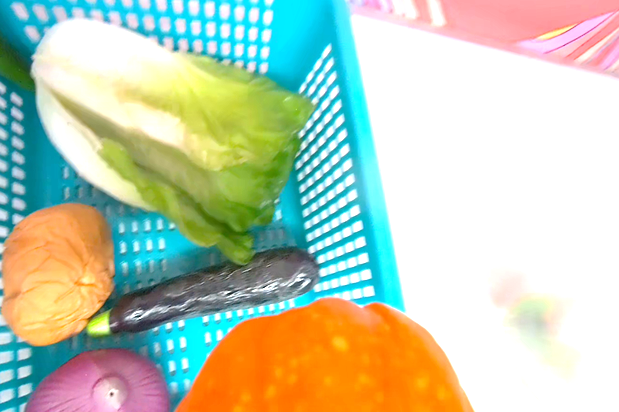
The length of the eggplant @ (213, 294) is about 15.3cm.
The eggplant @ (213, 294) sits 23.2cm from the camera.
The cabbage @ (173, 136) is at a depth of 18.5cm.
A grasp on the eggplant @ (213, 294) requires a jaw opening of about 3.1cm.
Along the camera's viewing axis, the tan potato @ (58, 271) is 18.5cm out.
